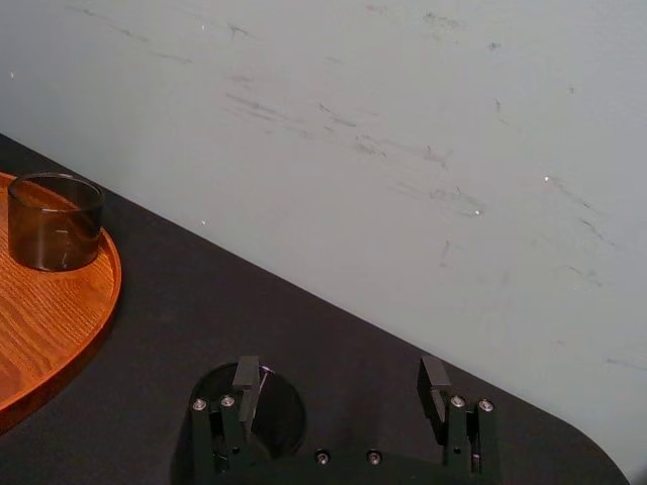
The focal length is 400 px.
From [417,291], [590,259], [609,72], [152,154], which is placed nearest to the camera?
[609,72]

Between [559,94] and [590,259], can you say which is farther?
[590,259]

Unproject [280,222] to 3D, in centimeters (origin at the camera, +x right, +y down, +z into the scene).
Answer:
(-4.9, -2.8, 43.7)

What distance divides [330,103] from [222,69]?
117mm

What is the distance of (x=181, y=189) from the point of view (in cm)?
46.0

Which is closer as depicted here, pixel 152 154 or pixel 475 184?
pixel 475 184

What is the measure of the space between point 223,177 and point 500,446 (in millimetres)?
377

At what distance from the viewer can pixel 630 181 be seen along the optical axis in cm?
32.7

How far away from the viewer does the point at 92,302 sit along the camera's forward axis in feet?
1.023

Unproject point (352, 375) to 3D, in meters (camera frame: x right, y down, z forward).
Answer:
(0.024, 0.112, 0.352)

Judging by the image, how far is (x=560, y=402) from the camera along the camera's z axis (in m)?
0.407

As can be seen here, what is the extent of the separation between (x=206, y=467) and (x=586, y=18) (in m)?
0.383

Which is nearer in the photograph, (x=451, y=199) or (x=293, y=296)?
(x=451, y=199)

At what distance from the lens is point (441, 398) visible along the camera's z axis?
15.6cm

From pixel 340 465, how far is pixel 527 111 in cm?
32.4

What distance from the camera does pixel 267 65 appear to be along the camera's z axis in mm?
384

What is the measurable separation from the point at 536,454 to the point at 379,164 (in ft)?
0.980

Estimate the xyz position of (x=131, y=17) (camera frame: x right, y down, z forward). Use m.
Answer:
(-0.201, -0.240, 0.409)

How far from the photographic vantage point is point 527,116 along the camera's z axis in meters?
0.334

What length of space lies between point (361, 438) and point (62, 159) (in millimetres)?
485

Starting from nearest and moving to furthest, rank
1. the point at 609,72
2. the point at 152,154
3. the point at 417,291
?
the point at 609,72
the point at 417,291
the point at 152,154

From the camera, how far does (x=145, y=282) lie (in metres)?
0.361

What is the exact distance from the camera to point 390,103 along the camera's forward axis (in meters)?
0.363
